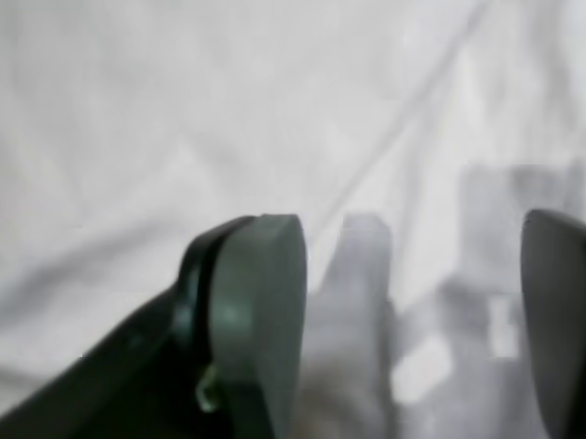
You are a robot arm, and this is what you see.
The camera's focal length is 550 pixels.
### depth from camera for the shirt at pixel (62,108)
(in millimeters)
195 mm

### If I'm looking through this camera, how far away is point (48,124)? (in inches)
7.7 in

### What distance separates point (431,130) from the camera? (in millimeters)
175 mm

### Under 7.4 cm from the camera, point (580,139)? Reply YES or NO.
NO

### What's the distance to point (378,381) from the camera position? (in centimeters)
17.2 cm

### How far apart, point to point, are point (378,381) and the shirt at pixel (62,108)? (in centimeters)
13.2 cm

